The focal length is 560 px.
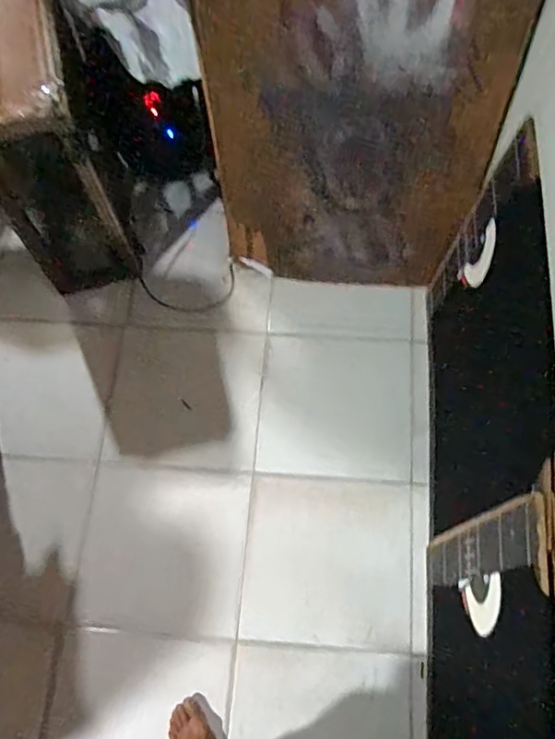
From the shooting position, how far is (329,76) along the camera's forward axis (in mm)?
1274

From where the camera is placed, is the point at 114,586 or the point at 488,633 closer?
the point at 488,633

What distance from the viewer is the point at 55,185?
54.28 inches

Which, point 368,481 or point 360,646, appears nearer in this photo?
point 360,646

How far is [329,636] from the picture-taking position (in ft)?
4.09

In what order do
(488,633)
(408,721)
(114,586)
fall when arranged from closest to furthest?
1. (488,633)
2. (408,721)
3. (114,586)

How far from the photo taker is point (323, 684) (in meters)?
1.21

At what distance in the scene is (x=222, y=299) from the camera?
64.40 inches

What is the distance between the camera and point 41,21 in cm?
128.0

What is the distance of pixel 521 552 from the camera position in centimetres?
83.0

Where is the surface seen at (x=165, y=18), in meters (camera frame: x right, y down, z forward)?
(-0.278, -0.859, 1.514)

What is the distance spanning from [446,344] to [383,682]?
0.81 m

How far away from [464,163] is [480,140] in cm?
5.8

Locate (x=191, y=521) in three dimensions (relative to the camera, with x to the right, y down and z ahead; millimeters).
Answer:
(-218, 388, 1385)

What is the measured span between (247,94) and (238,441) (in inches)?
31.88

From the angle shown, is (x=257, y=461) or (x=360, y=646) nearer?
(x=360, y=646)

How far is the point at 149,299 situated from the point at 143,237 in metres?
0.29

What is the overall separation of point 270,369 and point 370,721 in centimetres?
90.3

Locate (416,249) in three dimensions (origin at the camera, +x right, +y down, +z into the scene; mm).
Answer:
(366, -307, 1524)

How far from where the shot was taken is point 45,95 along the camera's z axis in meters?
1.20

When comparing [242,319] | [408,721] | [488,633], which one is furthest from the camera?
[242,319]

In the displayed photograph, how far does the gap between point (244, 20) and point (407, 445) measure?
3.309ft

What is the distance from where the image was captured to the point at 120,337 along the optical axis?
166.6 cm
